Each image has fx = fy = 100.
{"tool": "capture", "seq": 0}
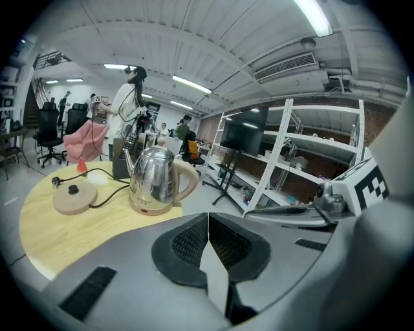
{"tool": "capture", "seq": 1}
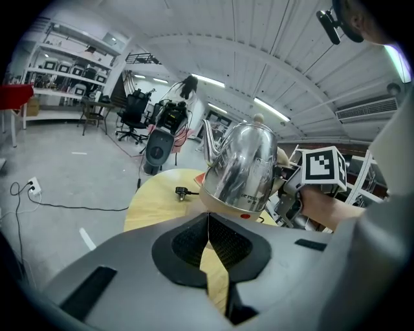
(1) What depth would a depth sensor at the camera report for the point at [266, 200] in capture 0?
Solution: 5.6 ft
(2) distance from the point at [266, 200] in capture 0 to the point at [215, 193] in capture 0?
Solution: 3.5 ft
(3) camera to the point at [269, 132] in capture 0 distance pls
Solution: 4.3 ft
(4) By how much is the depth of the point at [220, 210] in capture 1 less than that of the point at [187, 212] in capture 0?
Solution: 3.6 ft
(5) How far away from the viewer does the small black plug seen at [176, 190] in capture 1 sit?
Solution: 0.9 ft
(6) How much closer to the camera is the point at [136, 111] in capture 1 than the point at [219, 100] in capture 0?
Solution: 5.5 ft
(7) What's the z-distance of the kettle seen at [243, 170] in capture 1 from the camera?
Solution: 0.5 ft
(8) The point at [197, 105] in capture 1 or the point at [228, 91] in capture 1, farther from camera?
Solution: the point at [197, 105] in capture 1
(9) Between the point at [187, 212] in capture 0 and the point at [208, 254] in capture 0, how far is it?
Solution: 2.0 ft
